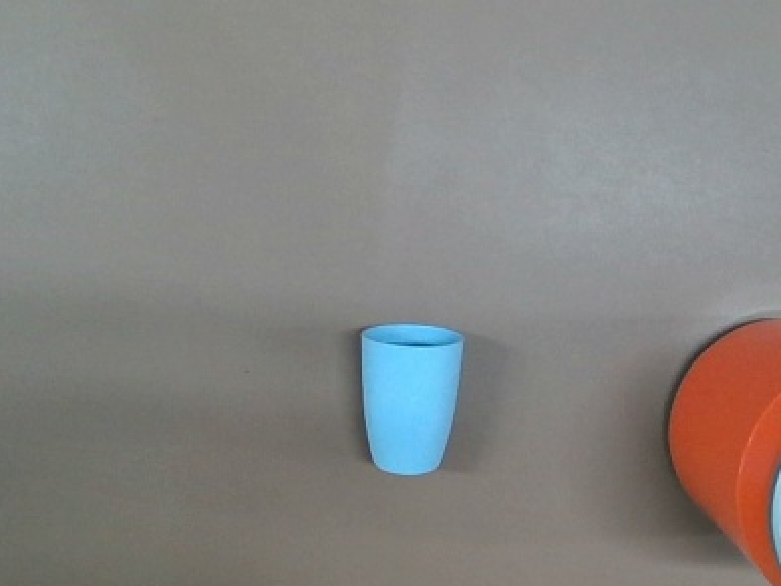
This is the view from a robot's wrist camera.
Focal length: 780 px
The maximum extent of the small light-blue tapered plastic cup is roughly 12 cm.
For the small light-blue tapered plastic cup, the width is 7 cm.
